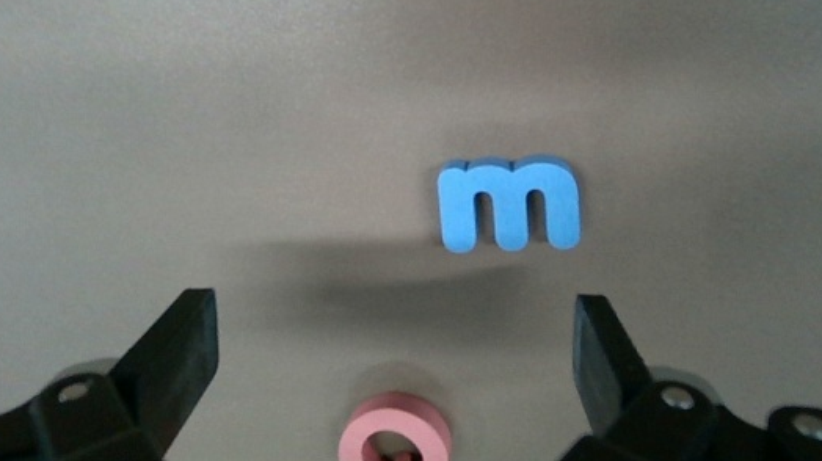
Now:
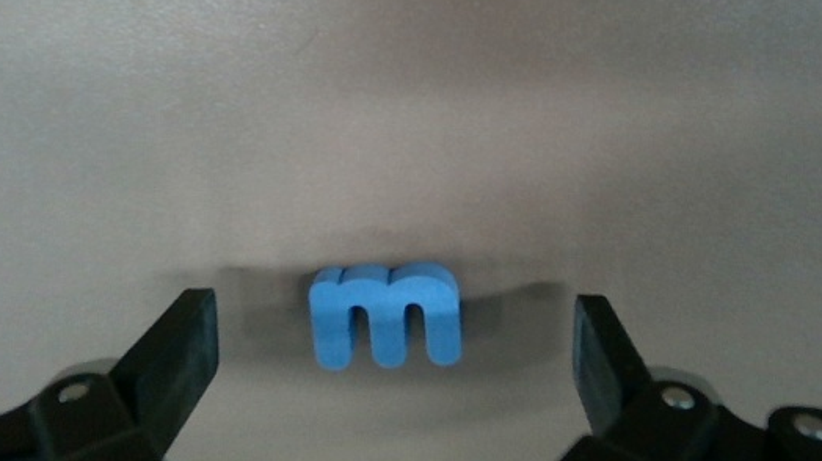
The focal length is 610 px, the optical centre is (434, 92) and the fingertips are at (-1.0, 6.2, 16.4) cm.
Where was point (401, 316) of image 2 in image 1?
[524, 202]
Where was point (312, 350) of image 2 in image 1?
[440, 237]
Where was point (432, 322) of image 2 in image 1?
[553, 207]
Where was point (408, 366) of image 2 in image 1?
[529, 249]
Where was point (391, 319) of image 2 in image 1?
[514, 203]
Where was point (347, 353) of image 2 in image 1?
[472, 237]
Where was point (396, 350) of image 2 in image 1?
[518, 234]
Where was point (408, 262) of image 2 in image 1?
[527, 156]
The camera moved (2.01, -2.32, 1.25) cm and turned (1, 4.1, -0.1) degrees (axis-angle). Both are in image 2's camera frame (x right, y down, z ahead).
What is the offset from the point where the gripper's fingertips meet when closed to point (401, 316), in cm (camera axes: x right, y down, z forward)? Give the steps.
In image 1: (524, 202)
Lens distortion: small
Without the rotation = (524, 202) rotated by (-1, -4.1, 0.1) degrees = (480, 212)
Disparity in y = 212 - 316 = -104 px
Pixels from centre = 212 - 92 = 120 px
Depth = (focal length × move down - pixels from centre × move ahead) / disparity = (610 × (-2.32) - 120 × 1.25) / (-104) = (-1415.2 - 150) / (-104) = -1565.2 / (-104) = 15.1 cm
Right of the camera = (x - centre x) × depth / focal length = (401 - 434) × 15.1 / 610 = -0.8 cm
Down from the camera = (y - centre y) × depth / focal length = (316 - 92) × 15.1 / 610 = 5.5 cm
From the fingertips = (right, down, depth) - fingertips = (-0.8, 5.5, 15.1) - (-1.0, 6.2, 16.4) = (0.2, -0.7, -1.3) cm
If I closed now, would that point be between the fingertips? yes
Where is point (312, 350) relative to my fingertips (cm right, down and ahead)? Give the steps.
In image 1: (440, 237)
Lens distortion: small
Without the rotation = (440, 237) rotated by (-1, -4.1, 0.1) degrees = (396, 249)
Disparity in y = 249 - 350 = -101 px
Pixels from centre = 249 - 92 = 157 px
Depth = (focal length × move down - pixels from centre × move ahead) / disparity = (610 × (-2.32) - 157 × 1.25) / (-101) = (-1415.2 - 196.25) / (-101) = -1611.45 / (-101) = 16.0 cm
Right of the camera = (x - centre x) × depth / focal length = (312 - 434) × 16.0 / 610 = -3.2 cm
Down from the camera = (y - centre y) × depth / focal length = (350 - 92) × 16.0 / 610 = 6.8 cm
From the fingertips = (right, down, depth) - fingertips = (-3.2, 6.8, 16.0) - (-1.0, 6.2, 16.4) = (-2.2, 0.6, -0.4) cm
If I closed now, would that point be between the fingertips? maybe
